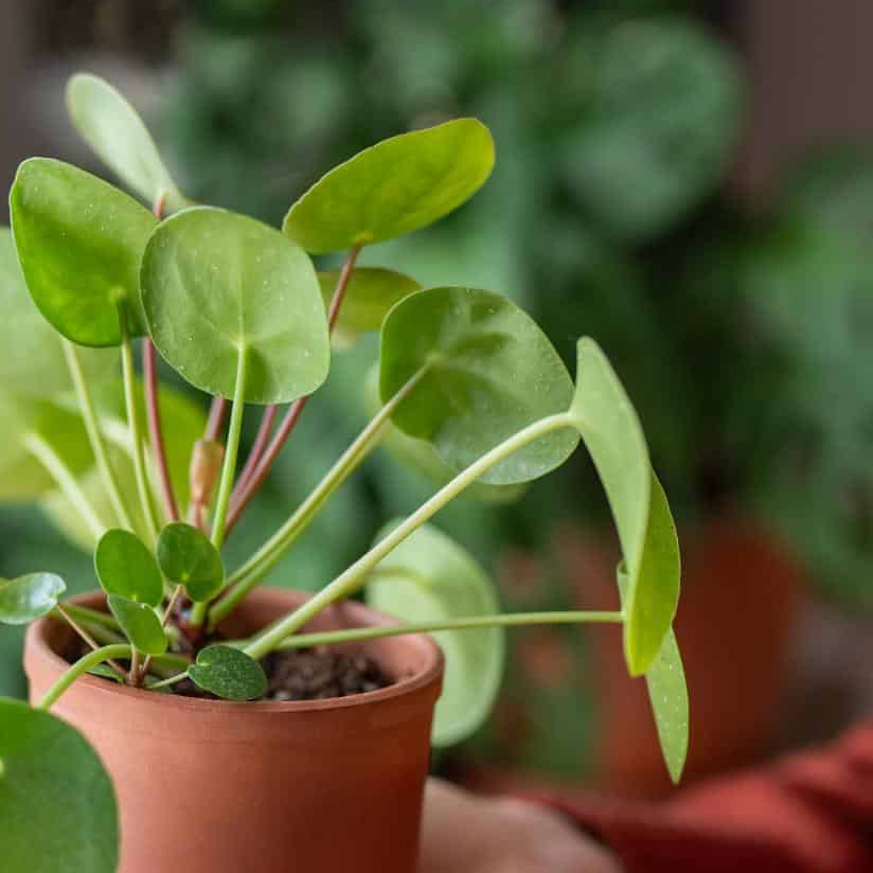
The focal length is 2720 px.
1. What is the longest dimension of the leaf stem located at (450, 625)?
3.9 inches
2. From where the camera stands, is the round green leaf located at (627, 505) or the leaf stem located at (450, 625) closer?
the round green leaf
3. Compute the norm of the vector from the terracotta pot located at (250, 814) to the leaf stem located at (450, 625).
3.0 inches
